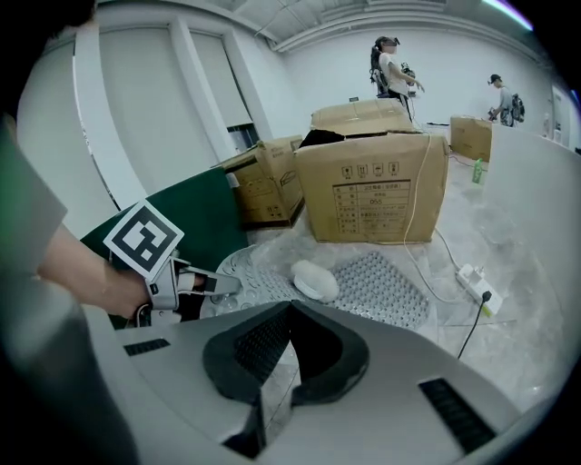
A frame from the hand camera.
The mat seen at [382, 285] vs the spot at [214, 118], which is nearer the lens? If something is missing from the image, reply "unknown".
the mat seen at [382, 285]
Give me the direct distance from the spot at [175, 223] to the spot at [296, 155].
491 mm
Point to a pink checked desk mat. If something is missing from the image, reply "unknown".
unknown
